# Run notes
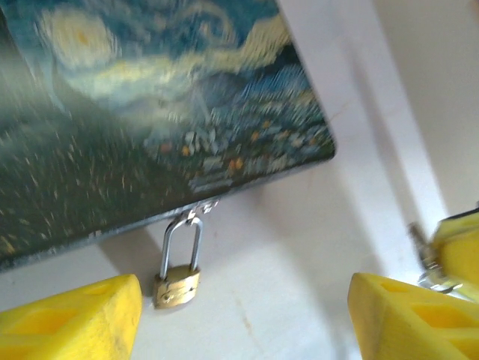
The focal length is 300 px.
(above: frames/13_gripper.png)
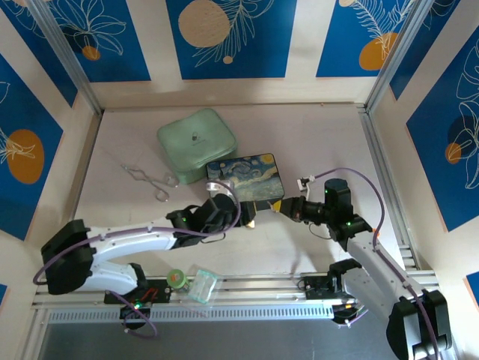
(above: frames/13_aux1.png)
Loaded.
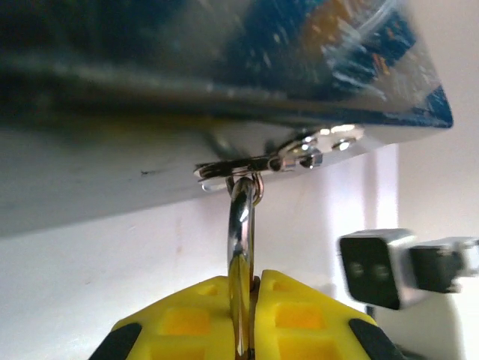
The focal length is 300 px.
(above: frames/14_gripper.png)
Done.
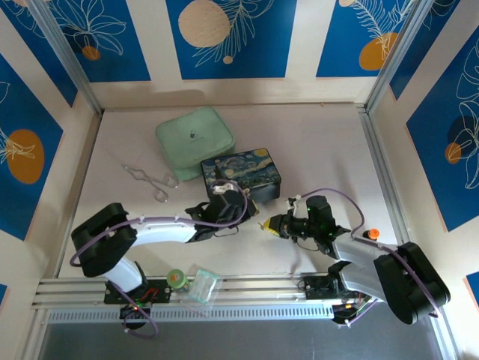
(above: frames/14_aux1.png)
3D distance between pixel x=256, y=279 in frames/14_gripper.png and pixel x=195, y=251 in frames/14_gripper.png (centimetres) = 10.4
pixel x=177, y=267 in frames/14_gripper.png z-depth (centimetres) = 17.3
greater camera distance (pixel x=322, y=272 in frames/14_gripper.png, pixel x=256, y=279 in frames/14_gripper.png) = pixel x=322, y=272 in frames/14_gripper.png
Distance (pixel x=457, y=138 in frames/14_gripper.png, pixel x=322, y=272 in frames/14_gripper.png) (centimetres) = 40.9
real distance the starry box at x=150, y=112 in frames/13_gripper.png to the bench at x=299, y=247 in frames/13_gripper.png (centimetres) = 20.3
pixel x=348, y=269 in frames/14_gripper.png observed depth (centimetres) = 18.7
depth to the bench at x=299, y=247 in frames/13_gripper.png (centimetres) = 28.8
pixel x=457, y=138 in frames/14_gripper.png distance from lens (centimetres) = 52.0
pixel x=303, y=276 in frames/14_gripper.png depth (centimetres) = 27.5
